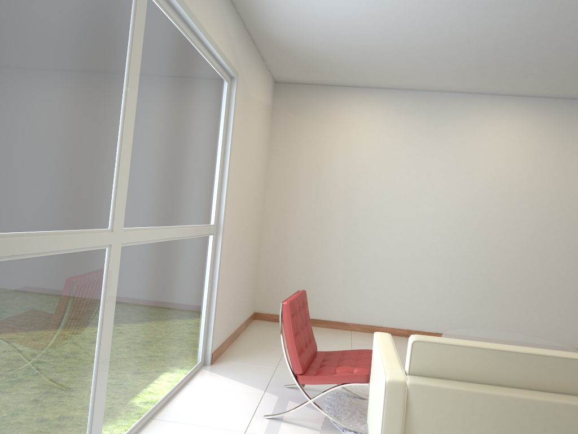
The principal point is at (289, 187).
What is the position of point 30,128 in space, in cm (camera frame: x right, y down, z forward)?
(-97, -22, 187)

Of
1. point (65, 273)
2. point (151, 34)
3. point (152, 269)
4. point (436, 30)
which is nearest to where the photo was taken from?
point (65, 273)

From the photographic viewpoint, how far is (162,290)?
3379 millimetres

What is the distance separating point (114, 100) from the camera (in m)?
2.49

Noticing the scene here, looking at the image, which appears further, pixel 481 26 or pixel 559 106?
pixel 559 106

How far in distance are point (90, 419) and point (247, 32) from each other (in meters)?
3.67

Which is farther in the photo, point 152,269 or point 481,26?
point 481,26

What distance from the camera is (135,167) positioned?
2.80 meters

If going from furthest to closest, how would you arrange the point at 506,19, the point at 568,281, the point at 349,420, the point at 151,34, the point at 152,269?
the point at 568,281
the point at 506,19
the point at 349,420
the point at 152,269
the point at 151,34

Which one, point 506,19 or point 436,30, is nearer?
point 506,19

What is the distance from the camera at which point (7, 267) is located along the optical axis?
1804mm

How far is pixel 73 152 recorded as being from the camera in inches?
85.4

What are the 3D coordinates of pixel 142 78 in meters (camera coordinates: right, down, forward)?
(-0.82, -0.61, 2.79)

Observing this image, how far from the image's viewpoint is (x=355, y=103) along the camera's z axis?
6.64 meters

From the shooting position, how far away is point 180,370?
3.91m

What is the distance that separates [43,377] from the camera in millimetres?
2083

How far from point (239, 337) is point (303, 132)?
108 inches

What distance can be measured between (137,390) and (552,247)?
5.29 m

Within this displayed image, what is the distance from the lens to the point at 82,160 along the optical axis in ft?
7.36

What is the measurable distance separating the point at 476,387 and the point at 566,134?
16.8 ft

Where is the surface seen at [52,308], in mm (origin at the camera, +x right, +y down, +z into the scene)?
(-996, 511, 2108)

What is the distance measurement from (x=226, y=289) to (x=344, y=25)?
108 inches

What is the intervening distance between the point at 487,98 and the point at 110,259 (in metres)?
5.42
